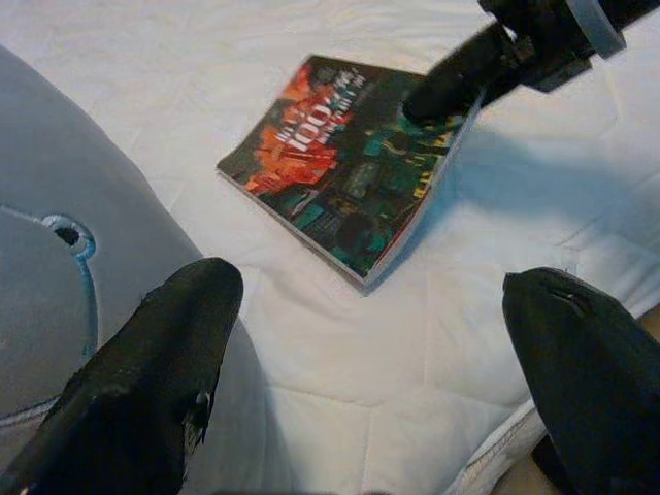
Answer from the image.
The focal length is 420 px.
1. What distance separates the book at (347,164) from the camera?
roughly 33.1 cm
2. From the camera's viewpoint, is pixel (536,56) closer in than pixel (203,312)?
nope
